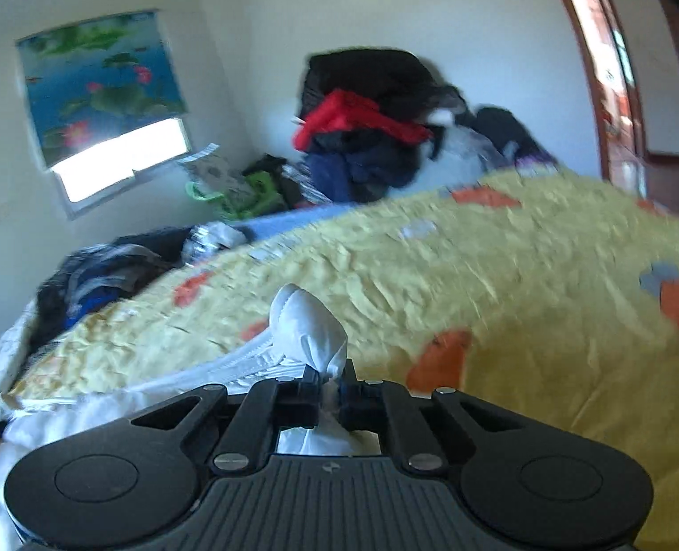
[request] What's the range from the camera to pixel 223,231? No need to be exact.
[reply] 86 cm or so.
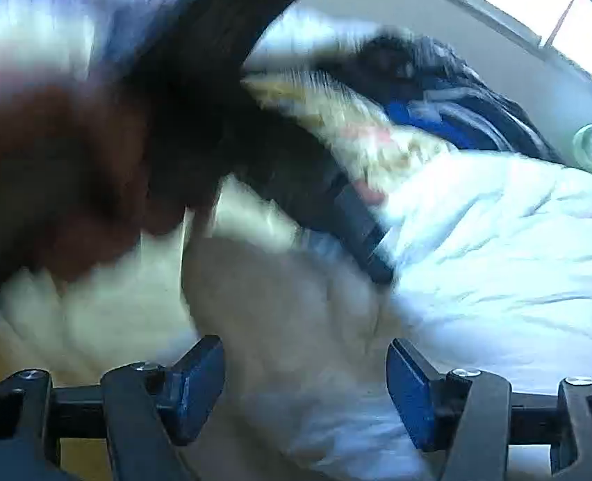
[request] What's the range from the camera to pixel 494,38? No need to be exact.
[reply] 214 cm or so.
